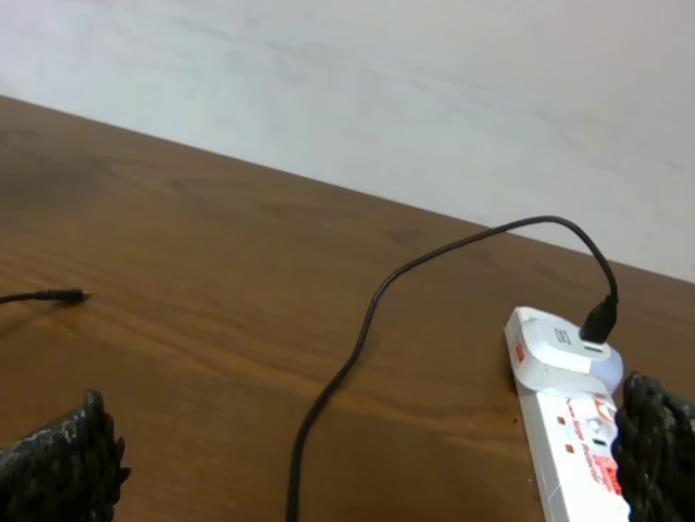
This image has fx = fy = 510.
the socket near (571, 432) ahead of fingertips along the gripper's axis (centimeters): 16.3
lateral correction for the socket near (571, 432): right
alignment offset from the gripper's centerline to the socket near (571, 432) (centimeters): 13.0 right, 15.2 down
